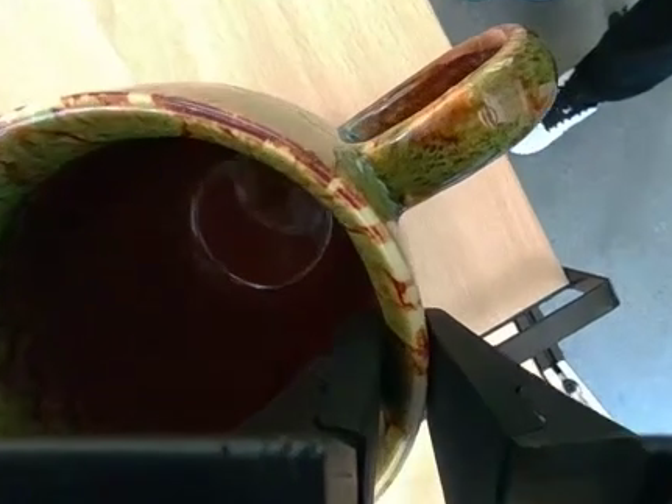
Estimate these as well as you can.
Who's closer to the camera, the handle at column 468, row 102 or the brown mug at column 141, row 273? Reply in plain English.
Of the handle at column 468, row 102 and the brown mug at column 141, row 273, the shallower in depth is the handle.

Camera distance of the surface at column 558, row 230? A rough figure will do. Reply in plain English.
The surface at column 558, row 230 sits 1168 mm from the camera.

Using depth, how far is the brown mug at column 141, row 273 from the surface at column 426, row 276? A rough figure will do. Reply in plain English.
The distance of the brown mug at column 141, row 273 from the surface at column 426, row 276 is about 123 mm.

